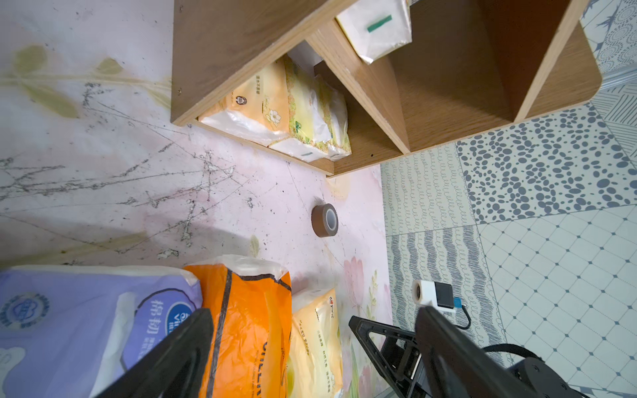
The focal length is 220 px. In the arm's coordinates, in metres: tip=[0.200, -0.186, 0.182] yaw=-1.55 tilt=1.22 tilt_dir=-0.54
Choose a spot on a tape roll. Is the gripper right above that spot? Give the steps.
Tape roll: at (323, 213)
Going straight down, the gripper lands at: (143, 314)
Offset right in the image ~ 0.229 m
Offset up in the image ~ 0.148 m
Image right, in the arm's axes = (cos(yaw), sin(yaw)) = (cos(-1.55), sin(-1.55)) = (0.021, -1.000)
Image up, in the arm's axes = (-sin(yaw), cos(yaw)) = (1.000, 0.021)
Move = offset right * image right + offset up * image up = 0.229 * (0.021, -1.000) + 0.148 * (1.000, 0.021) = (0.153, -0.226) m
New position = tip + move = (0.200, -0.186) + (0.153, -0.226) = (0.353, -0.412) m
Distance to move = sqrt(0.153**2 + (-0.226)**2) = 0.273 m
Lined up (within 0.02 m)? 0.273 >= 0.02, so no
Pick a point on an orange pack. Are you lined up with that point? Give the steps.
Orange pack: at (246, 292)
Going straight down, the gripper lands at: (143, 314)
Offset right in the image ~ 0.040 m
Offset up in the image ~ 0.015 m
Image right, in the arm's axes = (cos(yaw), sin(yaw)) = (cos(-1.55), sin(-1.55)) = (0.021, -1.000)
Image up, in the arm's axes = (-sin(yaw), cos(yaw)) = (1.000, 0.021)
Move = offset right * image right + offset up * image up = 0.040 * (0.021, -1.000) + 0.015 * (1.000, 0.021) = (0.016, -0.040) m
New position = tip + move = (0.200, -0.186) + (0.016, -0.040) = (0.216, -0.226) m
Distance to move = sqrt(0.016**2 + (-0.040)**2) = 0.043 m
Lined up (within 0.02 m)? 0.043 >= 0.02, so no
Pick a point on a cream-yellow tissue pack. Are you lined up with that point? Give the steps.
Cream-yellow tissue pack: at (315, 362)
Going straight down, the gripper lands at: (143, 314)
Offset right in the image ~ 0.180 m
Offset up in the image ~ -0.051 m
Image right, in the arm's axes = (cos(yaw), sin(yaw)) = (cos(-1.55), sin(-1.55)) = (0.021, -1.000)
Image up, in the arm's axes = (-sin(yaw), cos(yaw)) = (1.000, 0.021)
Move = offset right * image right + offset up * image up = 0.180 * (0.021, -1.000) + (-0.051) * (1.000, 0.021) = (-0.047, -0.181) m
New position = tip + move = (0.200, -0.186) + (-0.047, -0.181) = (0.153, -0.367) m
Distance to move = sqrt((-0.047)**2 + (-0.181)**2) = 0.187 m
Lined up (within 0.02 m)? 0.187 >= 0.02, so no
